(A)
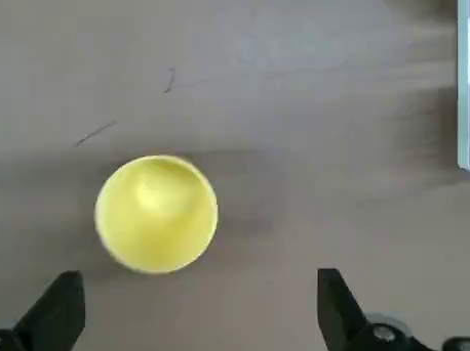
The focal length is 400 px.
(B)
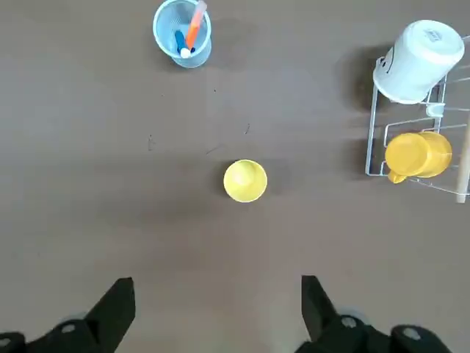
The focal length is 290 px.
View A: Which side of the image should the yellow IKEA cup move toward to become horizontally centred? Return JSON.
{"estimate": "right"}
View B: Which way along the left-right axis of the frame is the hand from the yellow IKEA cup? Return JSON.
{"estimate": "left"}
